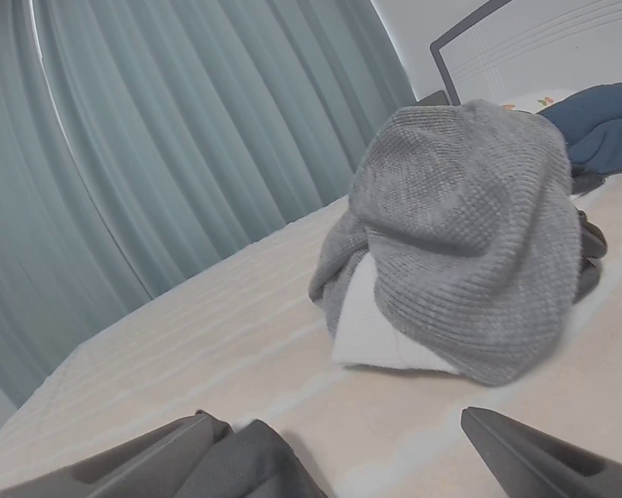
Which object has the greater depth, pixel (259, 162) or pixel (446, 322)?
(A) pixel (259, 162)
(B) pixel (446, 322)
(A)

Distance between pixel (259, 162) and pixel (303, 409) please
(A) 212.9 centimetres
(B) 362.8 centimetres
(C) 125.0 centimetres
(C)

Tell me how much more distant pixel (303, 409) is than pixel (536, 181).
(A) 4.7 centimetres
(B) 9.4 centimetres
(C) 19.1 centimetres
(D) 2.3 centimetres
(A)

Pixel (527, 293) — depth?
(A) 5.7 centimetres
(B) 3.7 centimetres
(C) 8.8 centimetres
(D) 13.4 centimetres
(C)

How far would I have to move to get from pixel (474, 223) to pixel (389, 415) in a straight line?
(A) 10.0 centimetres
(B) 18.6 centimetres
(A)

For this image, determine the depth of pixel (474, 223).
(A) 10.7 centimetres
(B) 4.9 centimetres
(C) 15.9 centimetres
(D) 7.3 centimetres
(A)

